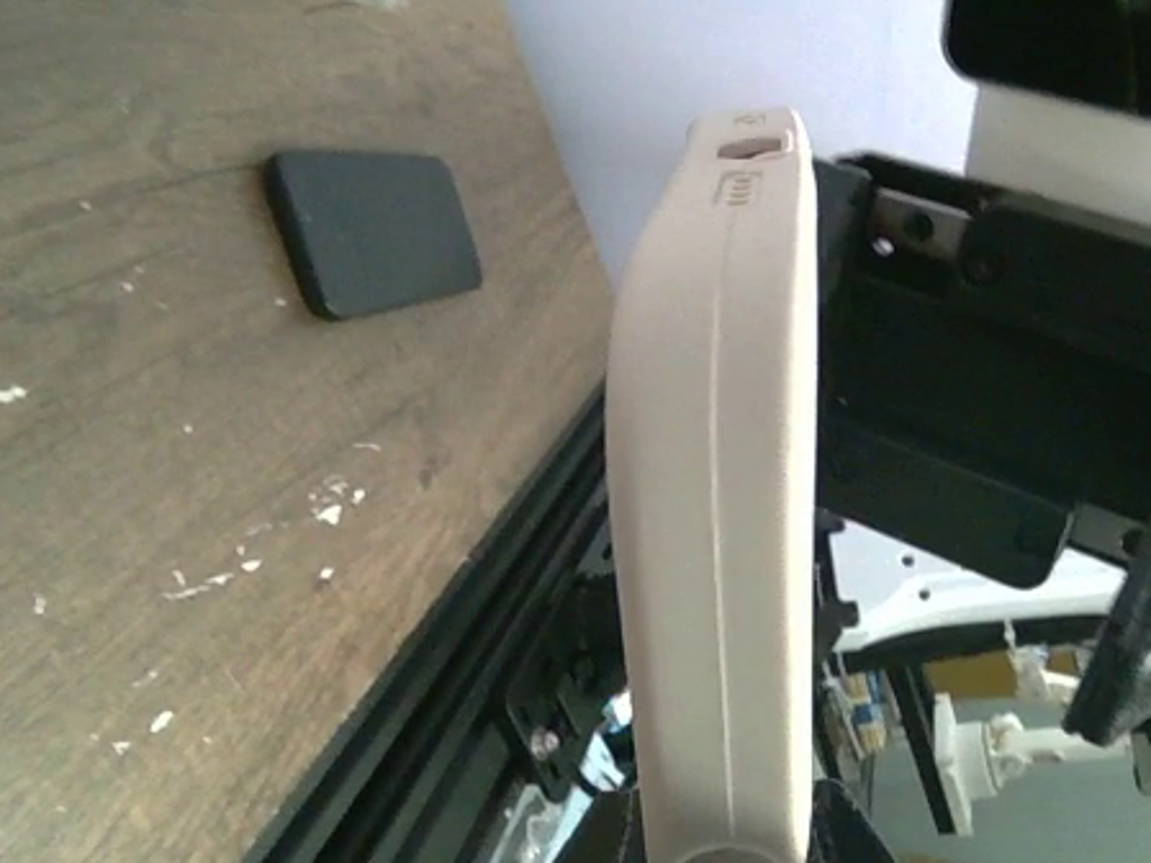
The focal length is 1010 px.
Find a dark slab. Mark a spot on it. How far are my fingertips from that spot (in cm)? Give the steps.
Where the fingertips would meet: at (720, 842), depth ≈ 9.5 cm
Dark slab: at (371, 232), depth ≈ 44.9 cm
Ahead = object depth - fingertip depth = 44.9 - 9.5 = 35.4 cm
Right of the fingertips ≈ -15.4 cm
Down from the fingertips ≈ -14.4 cm
Total distance = sqrt(ahead^2 + right^2 + down^2) = sqrt(35.4^2 + (-15.4)^2 + (-14.4)^2) = 41.2 cm
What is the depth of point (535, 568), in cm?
53.8
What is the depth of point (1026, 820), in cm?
244.2
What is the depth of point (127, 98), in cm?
34.5
